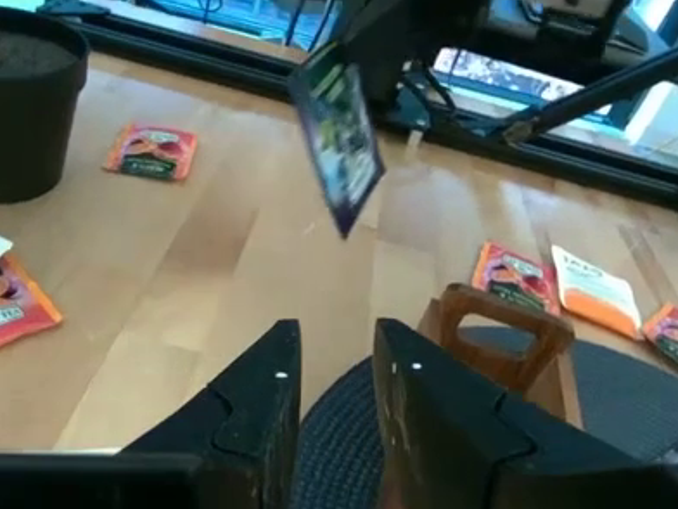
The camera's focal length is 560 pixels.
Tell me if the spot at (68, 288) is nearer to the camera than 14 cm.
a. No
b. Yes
a.

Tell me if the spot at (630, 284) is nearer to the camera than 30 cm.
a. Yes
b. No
b.

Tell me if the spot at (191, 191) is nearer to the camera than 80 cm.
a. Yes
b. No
a.

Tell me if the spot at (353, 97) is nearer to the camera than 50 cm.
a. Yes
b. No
a.

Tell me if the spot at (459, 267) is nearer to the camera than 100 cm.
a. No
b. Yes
b.

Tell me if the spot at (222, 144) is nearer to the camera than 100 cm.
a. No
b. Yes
b.

